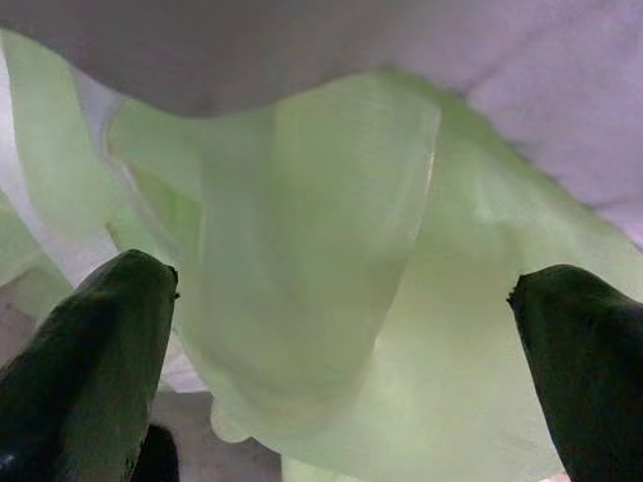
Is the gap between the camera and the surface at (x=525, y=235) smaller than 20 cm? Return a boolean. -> true
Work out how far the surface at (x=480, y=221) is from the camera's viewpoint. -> around 11.9 cm
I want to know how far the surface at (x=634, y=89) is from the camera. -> around 8.1 cm
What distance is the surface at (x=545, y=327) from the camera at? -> around 9.1 cm
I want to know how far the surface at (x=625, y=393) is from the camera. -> around 6.9 cm
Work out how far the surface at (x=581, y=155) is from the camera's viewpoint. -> around 9.1 cm
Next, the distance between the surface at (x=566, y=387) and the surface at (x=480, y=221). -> around 4.4 cm
